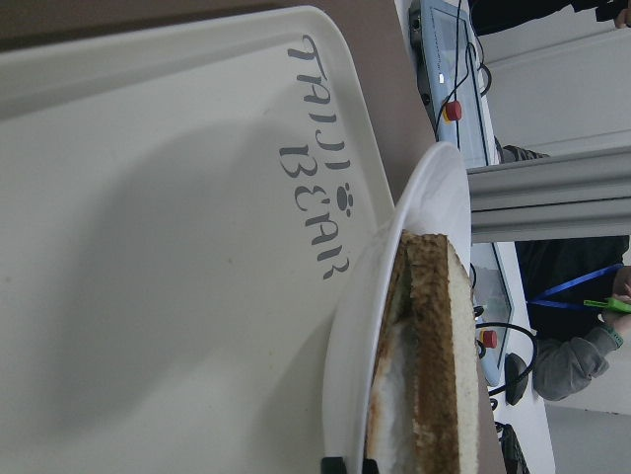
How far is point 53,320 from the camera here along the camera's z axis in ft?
0.432

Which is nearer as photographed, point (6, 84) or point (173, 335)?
point (6, 84)

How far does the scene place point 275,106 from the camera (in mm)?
221

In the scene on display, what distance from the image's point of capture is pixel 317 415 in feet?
0.749

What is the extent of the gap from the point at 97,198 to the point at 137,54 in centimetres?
5.5

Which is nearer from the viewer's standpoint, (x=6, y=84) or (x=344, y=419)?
(x=6, y=84)

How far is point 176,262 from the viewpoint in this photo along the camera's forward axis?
0.168 m

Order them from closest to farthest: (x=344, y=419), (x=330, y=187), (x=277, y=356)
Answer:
(x=344, y=419)
(x=277, y=356)
(x=330, y=187)

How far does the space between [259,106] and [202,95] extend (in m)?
0.034

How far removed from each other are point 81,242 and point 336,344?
0.101 meters

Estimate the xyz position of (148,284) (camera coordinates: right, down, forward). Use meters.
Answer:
(-0.057, 0.015, 0.157)

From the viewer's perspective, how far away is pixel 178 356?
16.5 cm

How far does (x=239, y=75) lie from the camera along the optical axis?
202 mm

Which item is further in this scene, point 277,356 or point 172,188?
point 277,356

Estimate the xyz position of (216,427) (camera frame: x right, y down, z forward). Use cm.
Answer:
(-3.8, 7.2, 17.6)

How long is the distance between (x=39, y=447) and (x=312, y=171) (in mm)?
166

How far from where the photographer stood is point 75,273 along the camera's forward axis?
13.8cm

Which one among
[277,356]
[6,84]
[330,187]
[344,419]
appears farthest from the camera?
[330,187]

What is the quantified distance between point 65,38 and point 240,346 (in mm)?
126

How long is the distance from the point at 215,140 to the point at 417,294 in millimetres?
101

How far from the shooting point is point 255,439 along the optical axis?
0.632ft

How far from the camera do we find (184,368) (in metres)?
0.167

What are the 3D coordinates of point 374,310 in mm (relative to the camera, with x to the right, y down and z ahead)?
(20, 24, 156)
